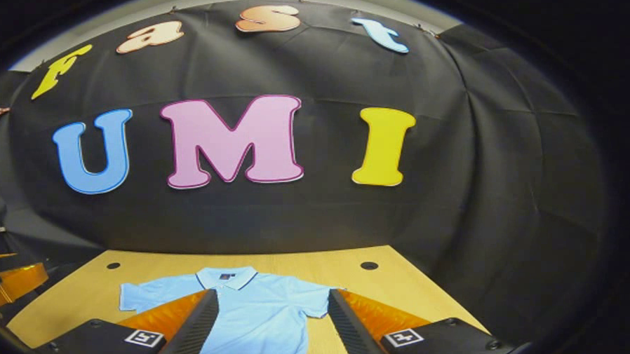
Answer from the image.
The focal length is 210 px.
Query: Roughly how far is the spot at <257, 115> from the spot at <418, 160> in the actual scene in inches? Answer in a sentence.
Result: Measured point to point, the spot at <257, 115> and the spot at <418, 160> are 20.7 in apart.
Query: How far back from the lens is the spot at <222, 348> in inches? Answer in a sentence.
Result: Along the camera's viewing axis, the spot at <222, 348> is 9.1 in out.
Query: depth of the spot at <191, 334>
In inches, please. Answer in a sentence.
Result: The spot at <191, 334> lies at roughly 2.4 in from the camera.
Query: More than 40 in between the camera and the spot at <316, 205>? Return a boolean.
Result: false
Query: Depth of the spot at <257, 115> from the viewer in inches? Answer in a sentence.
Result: Measured from the camera, the spot at <257, 115> is 19.7 in away.
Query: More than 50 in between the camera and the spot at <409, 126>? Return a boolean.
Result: false
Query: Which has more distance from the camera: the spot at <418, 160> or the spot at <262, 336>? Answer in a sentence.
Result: Comparing how far the spot at <262, 336> and the spot at <418, 160> are from the camera, the farther is the spot at <418, 160>.
